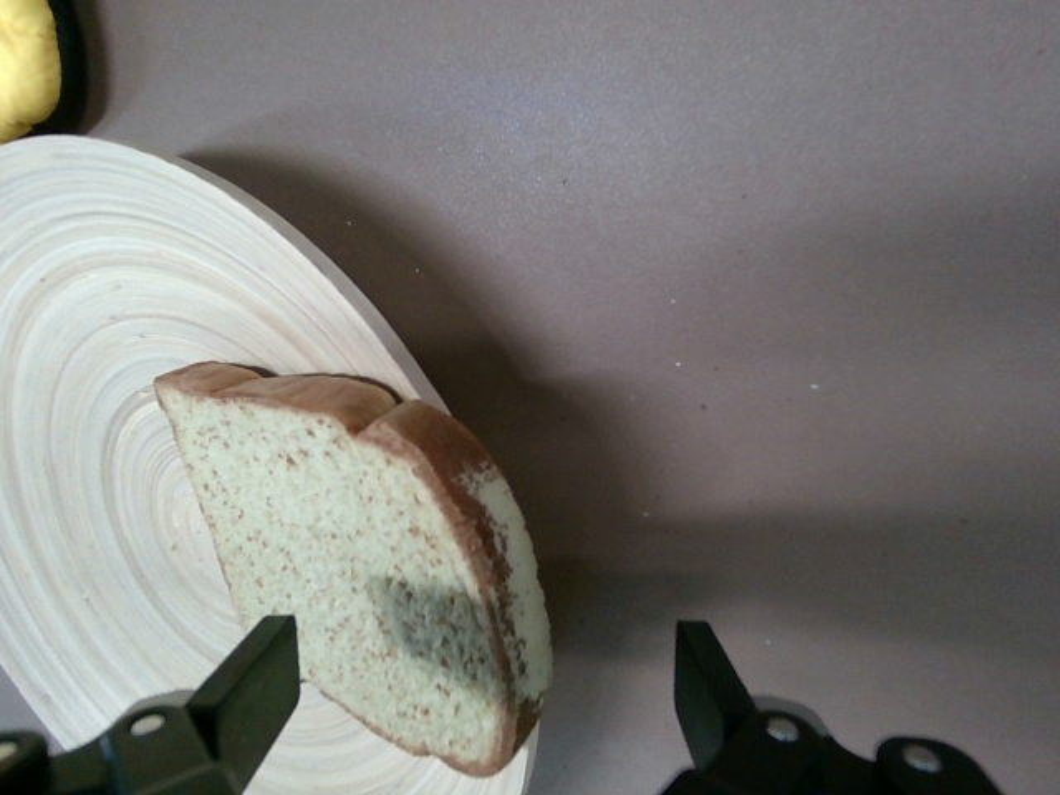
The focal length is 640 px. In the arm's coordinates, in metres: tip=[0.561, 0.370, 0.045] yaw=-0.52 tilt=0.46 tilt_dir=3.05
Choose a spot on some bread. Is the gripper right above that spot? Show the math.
Bread: pixel (356, 555)
Where the gripper would land: (492, 633)
Gap right in the image ~ -0.035 m
Gap up in the image ~ 0.019 m
Image right, in the arm's axes = (cos(yaw), sin(yaw)) = (cos(-0.52), sin(-0.52)) = (0.868, -0.497)
Image up, in the arm's axes = (-sin(yaw), cos(yaw)) = (0.497, 0.868)
Move = gap right * image right + gap up * image up = -0.035 * (0.868, -0.497) + 0.019 * (0.497, 0.868) = (-0.021, 0.034) m
Goal = tip + move = (0.561, 0.370) + (-0.021, 0.034) = (0.540, 0.404) m
Distance to move = sqrt((-0.021)**2 + 0.034**2) = 0.040 m
Lined up (within 0.02 m)? 0.040 >= 0.02, so no
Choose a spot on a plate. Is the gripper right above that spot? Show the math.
Plate: pixel (100, 416)
Where the gripper would land: (492, 633)
Gap right in the image ~ -0.187 m
Gap up in the image ~ 0.027 m
Image right, in the arm's axes = (cos(yaw), sin(yaw)) = (cos(-0.52), sin(-0.52)) = (0.868, -0.497)
Image up, in the arm's axes = (-sin(yaw), cos(yaw)) = (0.497, 0.868)
Move = gap right * image right + gap up * image up = -0.187 * (0.868, -0.497) + 0.027 * (0.497, 0.868) = (-0.149, 0.116) m
Goal = tip + move = (0.561, 0.370) + (-0.149, 0.116) = (0.412, 0.486) m
Distance to move = sqrt((-0.149)**2 + 0.116**2) = 0.189 m
Lined up (within 0.02 m)? 0.189 >= 0.02, so no
